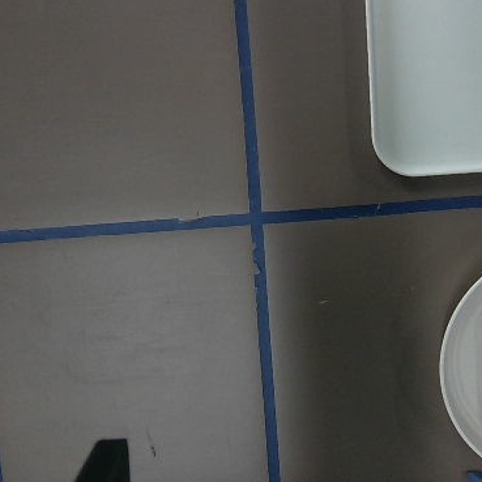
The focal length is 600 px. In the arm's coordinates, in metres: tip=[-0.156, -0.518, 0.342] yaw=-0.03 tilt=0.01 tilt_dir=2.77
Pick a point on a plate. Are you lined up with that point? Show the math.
Plate: at (469, 379)
Spot straight below the gripper: (281, 263)
Offset right in the image ≈ 0.158 m
Offset up in the image ≈ -0.099 m
Image right, in the arm's axes = (cos(yaw), sin(yaw)) = (cos(-0.03), sin(-0.03)) = (1.000, -0.030)
Image up, in the arm's axes = (-sin(yaw), cos(yaw)) = (0.030, 1.000)
Move = offset right * image right + offset up * image up = 0.158 * (1.000, -0.030) + (-0.099) * (0.030, 1.000) = (0.155, -0.104) m
New position = tip + move = (-0.156, -0.518) + (0.155, -0.104) = (-0.001, -0.622) m
Length of the move = sqrt(0.155^2 + (-0.104)^2) = 0.187 m
Lined up (within 0.02 m)? 0.187 >= 0.02, so no
